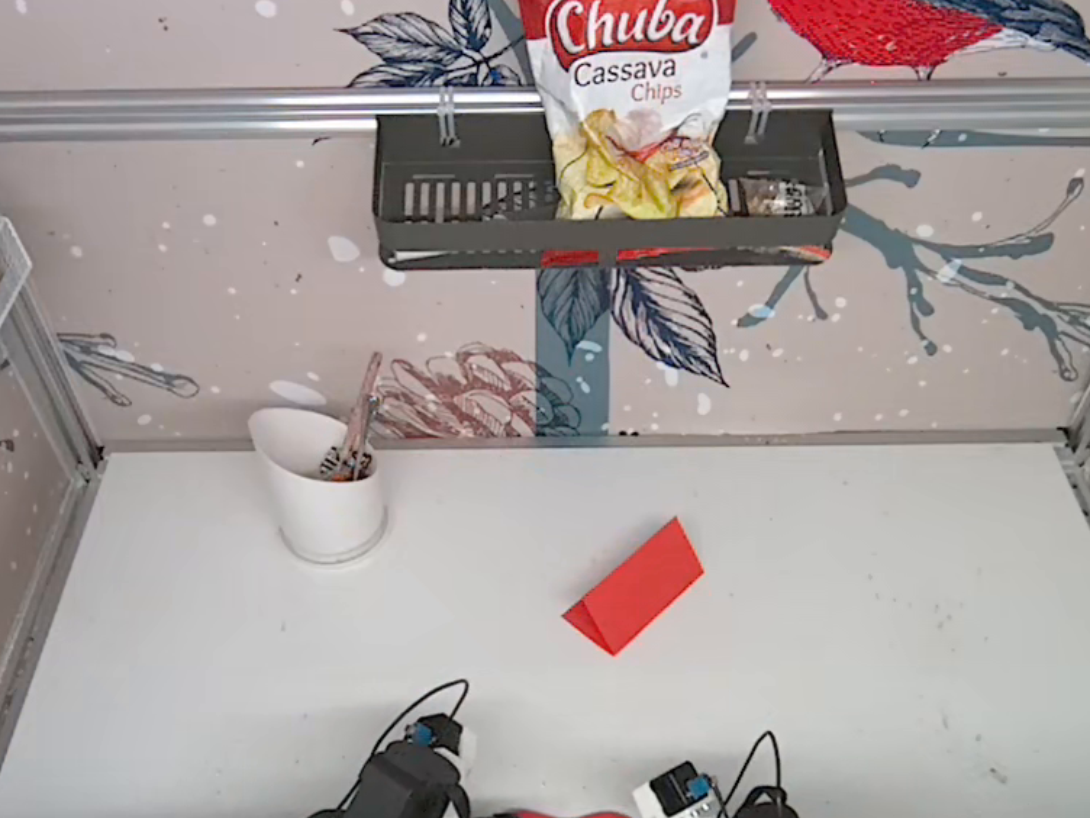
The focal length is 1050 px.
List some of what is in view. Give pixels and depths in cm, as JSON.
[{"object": "wooden utensil in cup", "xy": [352, 460], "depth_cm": 111.1}, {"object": "Chuba cassava chips bag", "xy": [631, 28], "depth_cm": 81.5}, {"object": "white utensil cup", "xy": [319, 518], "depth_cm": 109.1}]
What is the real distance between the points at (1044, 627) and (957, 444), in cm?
26.2
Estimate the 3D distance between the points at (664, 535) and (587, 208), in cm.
35.0
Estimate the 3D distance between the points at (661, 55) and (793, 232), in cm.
18.7
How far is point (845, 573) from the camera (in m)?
1.108
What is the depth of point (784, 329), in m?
1.190
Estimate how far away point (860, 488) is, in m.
1.209
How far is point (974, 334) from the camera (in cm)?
120.5
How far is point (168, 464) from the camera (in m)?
1.260
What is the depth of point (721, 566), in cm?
110.9
